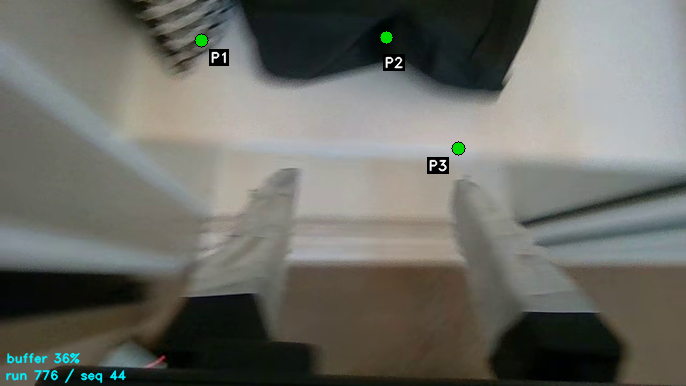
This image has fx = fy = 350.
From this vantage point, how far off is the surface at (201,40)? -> It's about 37.1 centimetres away.
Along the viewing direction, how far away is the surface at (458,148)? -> Roughly 42.2 centimetres from the viewpoint.
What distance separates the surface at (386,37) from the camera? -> Depth: 35.3 centimetres.
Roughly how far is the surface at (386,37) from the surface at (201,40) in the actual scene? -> Close to 19.5 centimetres.
